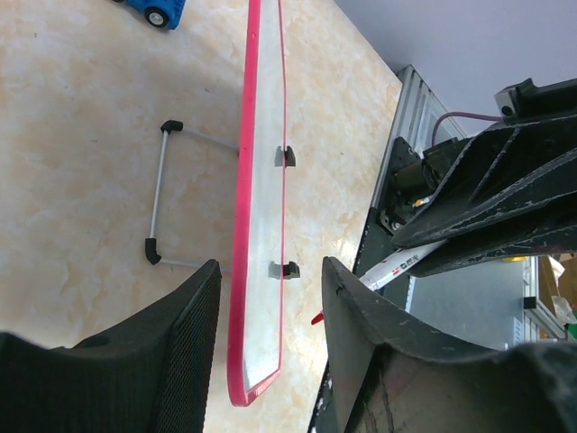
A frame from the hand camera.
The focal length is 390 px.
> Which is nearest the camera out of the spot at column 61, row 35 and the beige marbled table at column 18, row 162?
Of the spot at column 61, row 35 and the beige marbled table at column 18, row 162, the lower depth value goes to the beige marbled table at column 18, row 162.
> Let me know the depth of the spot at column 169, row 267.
The picture puts the spot at column 169, row 267 at a depth of 38.1 cm.
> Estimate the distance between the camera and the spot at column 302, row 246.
Along the camera's viewing axis, the spot at column 302, row 246 is 50.8 cm out.
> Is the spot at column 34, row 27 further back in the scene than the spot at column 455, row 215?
yes
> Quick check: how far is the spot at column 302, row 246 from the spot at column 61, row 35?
The spot at column 302, row 246 and the spot at column 61, row 35 are 35.2 cm apart.
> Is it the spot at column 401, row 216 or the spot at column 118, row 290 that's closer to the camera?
Checking the spot at column 401, row 216 against the spot at column 118, row 290, the one with less depth is the spot at column 118, row 290.
